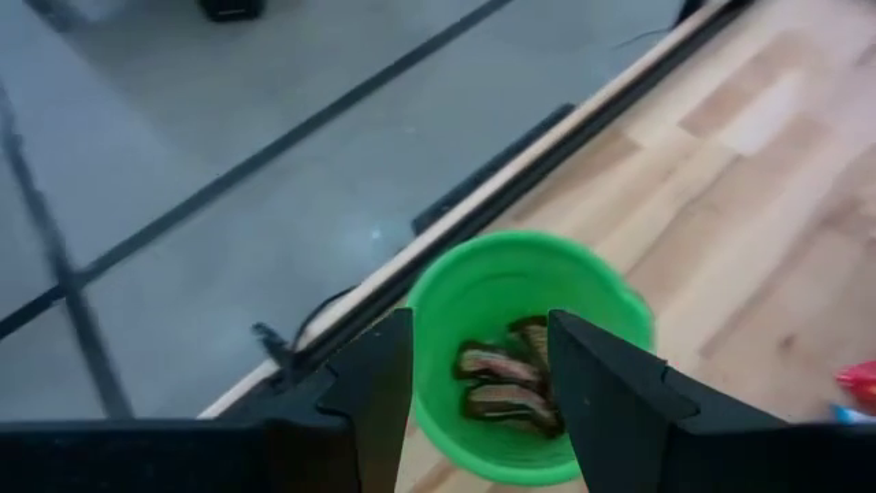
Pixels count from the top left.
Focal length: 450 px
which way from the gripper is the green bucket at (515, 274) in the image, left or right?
Right
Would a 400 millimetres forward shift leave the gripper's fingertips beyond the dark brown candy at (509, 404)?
Yep
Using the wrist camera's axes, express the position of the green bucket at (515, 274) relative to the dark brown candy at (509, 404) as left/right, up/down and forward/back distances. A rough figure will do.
Right: 3 millimetres, up: 108 millimetres, back: 7 millimetres
